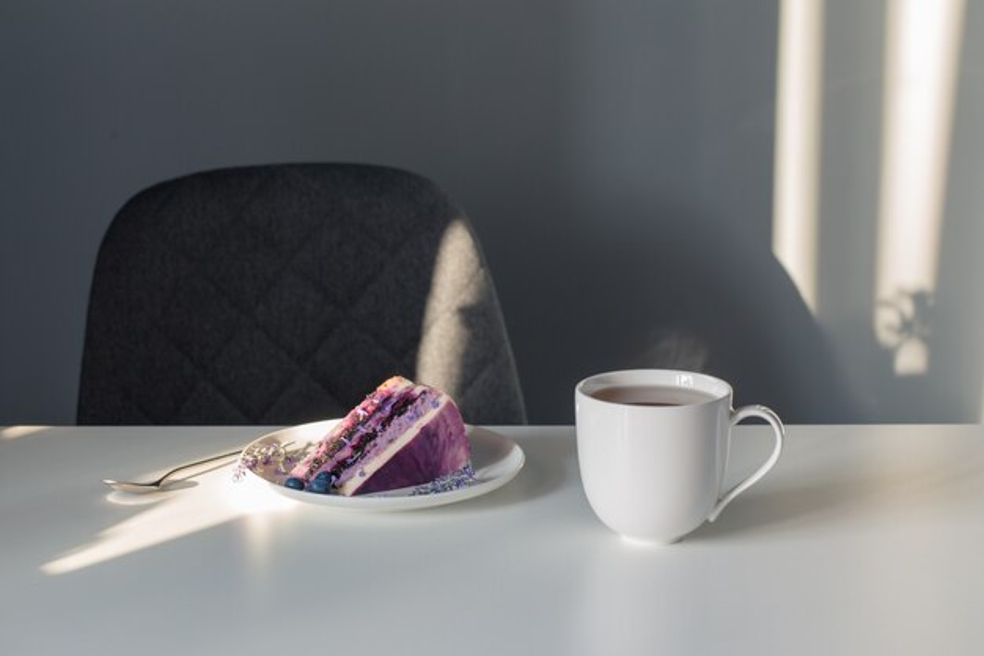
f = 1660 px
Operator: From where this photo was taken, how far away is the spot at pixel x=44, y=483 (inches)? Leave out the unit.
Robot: 42.2
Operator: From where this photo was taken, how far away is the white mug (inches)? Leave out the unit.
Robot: 36.1
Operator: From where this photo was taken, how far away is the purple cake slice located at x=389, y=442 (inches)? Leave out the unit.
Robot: 39.9
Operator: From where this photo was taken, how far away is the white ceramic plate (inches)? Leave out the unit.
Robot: 44.0
